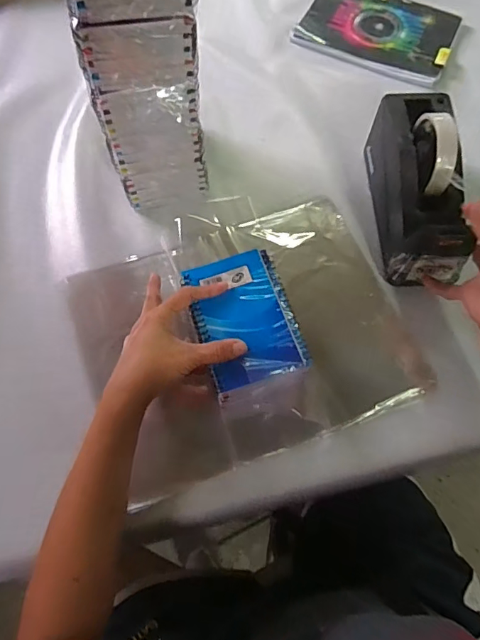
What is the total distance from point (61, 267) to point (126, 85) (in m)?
0.21

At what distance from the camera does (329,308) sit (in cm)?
51.4

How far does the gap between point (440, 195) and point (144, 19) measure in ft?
1.08

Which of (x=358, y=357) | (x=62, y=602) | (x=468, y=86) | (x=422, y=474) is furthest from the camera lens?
(x=422, y=474)

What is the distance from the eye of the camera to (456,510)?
1.17 m

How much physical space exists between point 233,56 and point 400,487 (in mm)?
622

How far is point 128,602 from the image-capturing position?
505 mm

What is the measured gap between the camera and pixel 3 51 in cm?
66.0

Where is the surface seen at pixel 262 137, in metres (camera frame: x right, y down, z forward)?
(0.030, -0.244, 0.613)

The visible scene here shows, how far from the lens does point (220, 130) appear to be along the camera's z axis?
2.005 ft

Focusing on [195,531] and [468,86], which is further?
[195,531]

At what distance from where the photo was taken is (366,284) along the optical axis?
1.694 ft

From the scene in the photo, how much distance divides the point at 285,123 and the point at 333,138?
69 mm

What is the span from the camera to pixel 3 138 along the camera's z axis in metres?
0.60

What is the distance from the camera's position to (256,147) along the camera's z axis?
0.61 meters

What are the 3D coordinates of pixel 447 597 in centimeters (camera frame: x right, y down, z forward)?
(23.3, 31.1, 51.7)

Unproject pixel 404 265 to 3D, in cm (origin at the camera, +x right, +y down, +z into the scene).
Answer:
(17.4, -5.8, 48.7)

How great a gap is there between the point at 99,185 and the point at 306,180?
264mm

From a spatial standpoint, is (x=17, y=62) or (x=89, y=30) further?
(x=17, y=62)

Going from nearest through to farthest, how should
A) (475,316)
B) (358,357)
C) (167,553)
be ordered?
(475,316)
(358,357)
(167,553)

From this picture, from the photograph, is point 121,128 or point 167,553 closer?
point 121,128

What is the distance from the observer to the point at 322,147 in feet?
1.98

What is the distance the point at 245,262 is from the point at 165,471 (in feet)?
0.73
